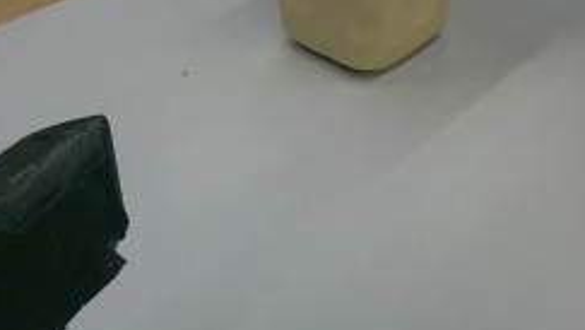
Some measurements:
<question>At what distance from the camera does pixel 415,49 appear?</question>
<answer>29.9 cm</answer>
<question>I'm trying to tell which is farther from the camera, pixel 251,275 or pixel 323,179.</question>
<answer>pixel 323,179</answer>
<question>Roughly how far is pixel 323,179 from pixel 429,169 in the actual scene?</question>
<answer>5.0 cm</answer>
